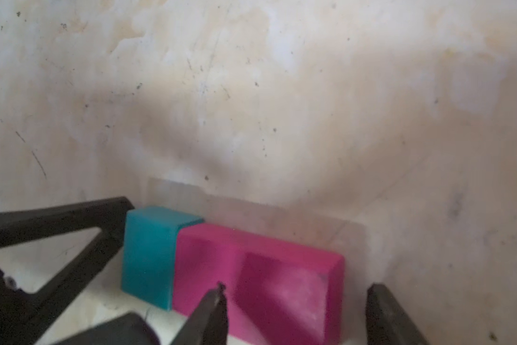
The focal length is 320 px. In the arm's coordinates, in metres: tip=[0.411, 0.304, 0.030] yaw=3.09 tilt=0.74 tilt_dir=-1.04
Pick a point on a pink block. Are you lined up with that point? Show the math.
Pink block: pixel (281, 280)
Spot straight below the gripper: (292, 315)
Error right in the image ≈ -0.003 m
Error up in the image ≈ 0.009 m
Image right, in the arm's axes = (cos(yaw), sin(yaw)) = (cos(3.09), sin(3.09)) = (-0.999, 0.052)
Image up, in the arm's axes = (-sin(yaw), cos(yaw)) = (-0.052, -0.999)
Move = error right · image right + error up · image up = -0.003 · (-0.999, 0.052) + 0.009 · (-0.052, -0.999) = (0.003, -0.009) m
New position = tip + move = (0.411, 0.304) + (0.003, -0.009) = (0.414, 0.295) m
Length of the move = √(0.003² + (-0.009)²) = 0.009 m
Lined up (within 0.02 m)? 0.009 < 0.02, so yes
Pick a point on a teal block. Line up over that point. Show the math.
Teal block: pixel (155, 224)
Spot straight below the gripper: (292, 315)
Error right in the image ≈ -0.058 m
Error up in the image ≈ 0.021 m
Image right, in the arm's axes = (cos(yaw), sin(yaw)) = (cos(3.09), sin(3.09)) = (-0.999, 0.052)
Image up, in the arm's axes = (-sin(yaw), cos(yaw)) = (-0.052, -0.999)
Move = error right · image right + error up · image up = -0.058 · (-0.999, 0.052) + 0.021 · (-0.052, -0.999) = (0.057, -0.024) m
New position = tip + move = (0.411, 0.304) + (0.057, -0.024) = (0.468, 0.280) m
Length of the move = √(0.057² + (-0.024)²) = 0.062 m
Lined up before moving (within 0.02 m)? 0.062 ≥ 0.02, so no
